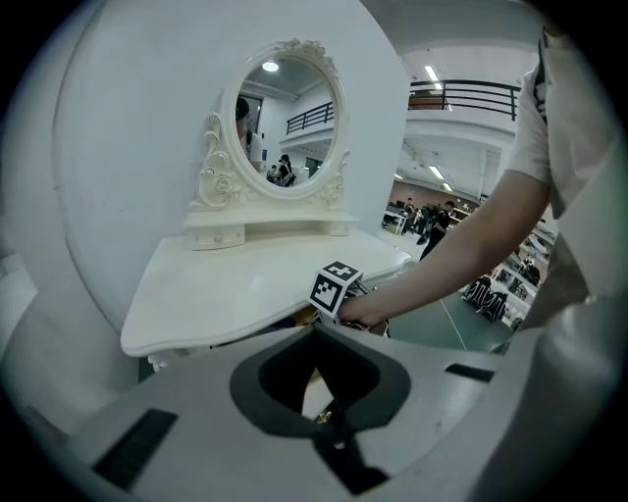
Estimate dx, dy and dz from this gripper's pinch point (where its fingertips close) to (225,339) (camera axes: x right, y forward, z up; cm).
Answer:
(-15.1, 9.3, -9.1)

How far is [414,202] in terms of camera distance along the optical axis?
4.44 m

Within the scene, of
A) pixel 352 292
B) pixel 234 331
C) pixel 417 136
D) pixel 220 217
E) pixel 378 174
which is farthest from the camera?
pixel 417 136

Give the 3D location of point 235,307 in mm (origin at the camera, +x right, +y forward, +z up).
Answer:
(-146, 257, -106)

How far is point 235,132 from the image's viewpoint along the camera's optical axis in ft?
1.23

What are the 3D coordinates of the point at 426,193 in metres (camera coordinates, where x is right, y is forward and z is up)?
(3.883, 4.125, 2.012)

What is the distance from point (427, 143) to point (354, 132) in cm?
355.8

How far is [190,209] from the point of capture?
0.41 m

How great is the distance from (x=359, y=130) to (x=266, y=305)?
2.922ft

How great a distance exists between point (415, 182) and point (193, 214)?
6.01m

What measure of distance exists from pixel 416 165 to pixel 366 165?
4369mm

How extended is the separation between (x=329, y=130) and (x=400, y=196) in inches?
129.82

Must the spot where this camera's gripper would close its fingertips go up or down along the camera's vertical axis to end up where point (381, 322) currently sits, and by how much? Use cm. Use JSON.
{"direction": "down", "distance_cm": 7.5}

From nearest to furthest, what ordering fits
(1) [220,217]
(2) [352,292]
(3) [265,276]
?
1. (2) [352,292]
2. (3) [265,276]
3. (1) [220,217]

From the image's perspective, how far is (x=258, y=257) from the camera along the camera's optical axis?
1.404ft

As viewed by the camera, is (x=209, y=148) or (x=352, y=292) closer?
(x=352, y=292)

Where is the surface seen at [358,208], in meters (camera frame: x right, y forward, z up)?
(0.296, 0.901, 0.283)

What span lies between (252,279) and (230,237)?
186mm

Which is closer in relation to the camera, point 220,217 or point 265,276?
point 265,276

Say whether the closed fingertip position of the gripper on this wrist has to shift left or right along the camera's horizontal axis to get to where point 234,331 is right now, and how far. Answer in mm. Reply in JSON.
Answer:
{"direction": "left", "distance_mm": 138}

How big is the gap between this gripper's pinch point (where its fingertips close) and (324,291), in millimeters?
137

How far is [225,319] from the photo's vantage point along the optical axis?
0.751ft

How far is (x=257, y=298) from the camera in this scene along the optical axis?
288mm

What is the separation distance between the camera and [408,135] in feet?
7.30

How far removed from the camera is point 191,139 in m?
0.33

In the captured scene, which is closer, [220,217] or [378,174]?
[220,217]

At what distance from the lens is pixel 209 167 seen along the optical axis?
0.39 m
